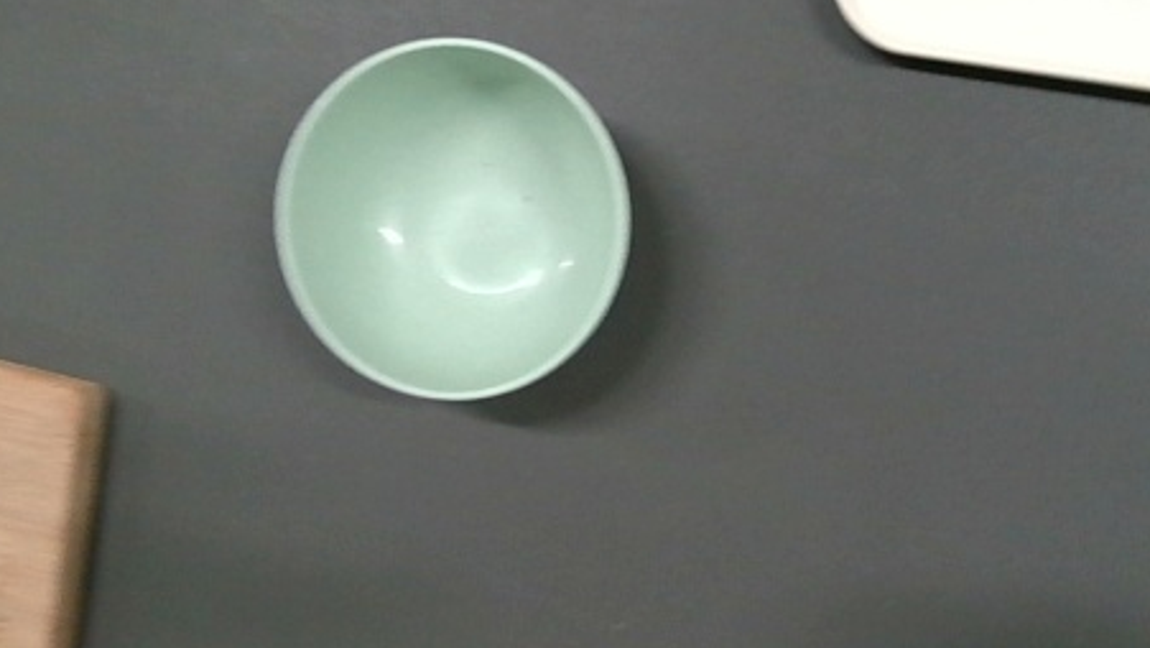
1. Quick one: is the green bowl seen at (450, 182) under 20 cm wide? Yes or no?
Yes
